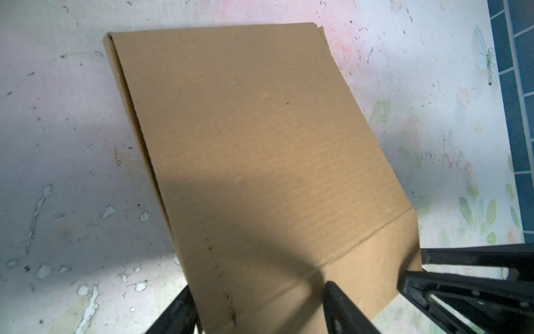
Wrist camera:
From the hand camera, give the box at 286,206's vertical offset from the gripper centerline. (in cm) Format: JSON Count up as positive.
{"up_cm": 3.1}
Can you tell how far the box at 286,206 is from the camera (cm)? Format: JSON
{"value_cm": 10.2}
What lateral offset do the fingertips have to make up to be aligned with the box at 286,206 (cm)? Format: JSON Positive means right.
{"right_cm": 1.6}
